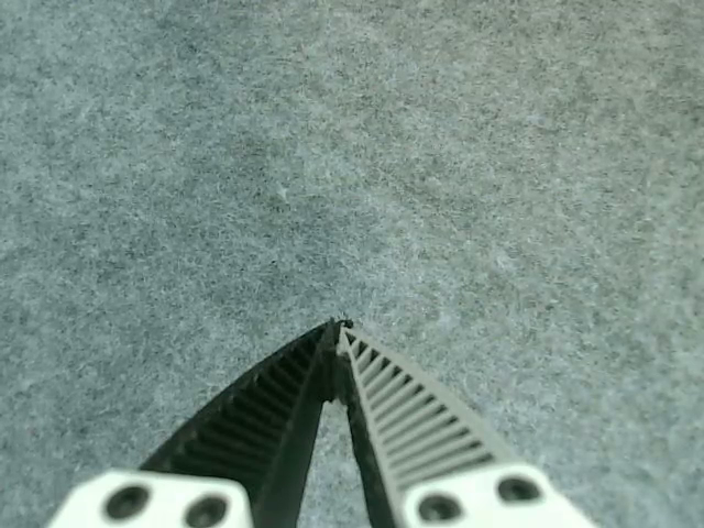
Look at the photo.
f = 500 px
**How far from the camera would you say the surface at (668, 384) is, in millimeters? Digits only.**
176

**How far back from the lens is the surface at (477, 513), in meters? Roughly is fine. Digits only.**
0.07

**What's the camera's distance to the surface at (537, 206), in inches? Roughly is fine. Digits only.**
8

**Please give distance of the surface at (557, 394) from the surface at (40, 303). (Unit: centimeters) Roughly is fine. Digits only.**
19

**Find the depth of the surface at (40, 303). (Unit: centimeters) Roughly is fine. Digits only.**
18

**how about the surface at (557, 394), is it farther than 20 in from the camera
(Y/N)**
N.

